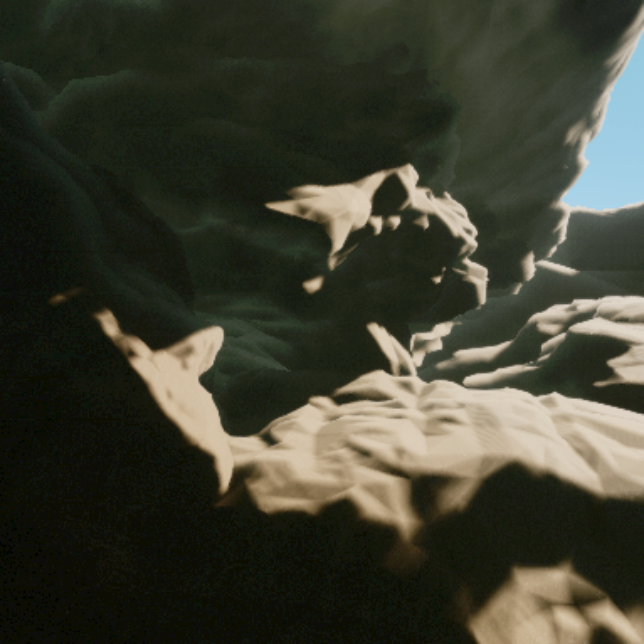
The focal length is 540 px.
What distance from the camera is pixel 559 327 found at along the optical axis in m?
29.2

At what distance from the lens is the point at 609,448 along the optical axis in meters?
10.6

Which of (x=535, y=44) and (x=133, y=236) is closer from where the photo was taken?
(x=133, y=236)

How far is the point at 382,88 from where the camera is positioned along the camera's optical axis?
47.2 ft

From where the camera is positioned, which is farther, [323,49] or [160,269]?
[323,49]

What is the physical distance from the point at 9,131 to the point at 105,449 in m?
5.45

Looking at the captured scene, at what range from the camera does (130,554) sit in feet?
28.7

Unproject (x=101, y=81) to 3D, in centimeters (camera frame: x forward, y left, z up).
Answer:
(1459, 644, 702)

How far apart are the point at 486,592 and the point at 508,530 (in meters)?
1.12

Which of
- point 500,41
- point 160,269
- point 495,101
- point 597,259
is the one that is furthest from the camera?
point 597,259

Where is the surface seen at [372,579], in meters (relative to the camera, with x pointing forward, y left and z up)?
(8.40, -0.70, -3.61)

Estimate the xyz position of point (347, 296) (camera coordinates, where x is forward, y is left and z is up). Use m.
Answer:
(14.67, -0.66, 0.76)

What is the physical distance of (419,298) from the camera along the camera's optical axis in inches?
683

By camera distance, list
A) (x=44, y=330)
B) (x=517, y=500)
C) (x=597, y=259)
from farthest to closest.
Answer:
1. (x=597, y=259)
2. (x=517, y=500)
3. (x=44, y=330)

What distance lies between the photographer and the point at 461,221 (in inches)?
697

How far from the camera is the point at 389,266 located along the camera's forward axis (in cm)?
1615

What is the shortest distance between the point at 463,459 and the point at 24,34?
26.1 meters

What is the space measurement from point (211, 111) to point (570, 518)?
41.3ft

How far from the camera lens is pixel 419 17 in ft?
57.2

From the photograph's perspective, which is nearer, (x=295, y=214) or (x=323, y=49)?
(x=295, y=214)

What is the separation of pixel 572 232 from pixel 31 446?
51.7 metres

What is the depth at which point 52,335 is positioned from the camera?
844 cm

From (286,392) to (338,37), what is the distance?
12.4 metres
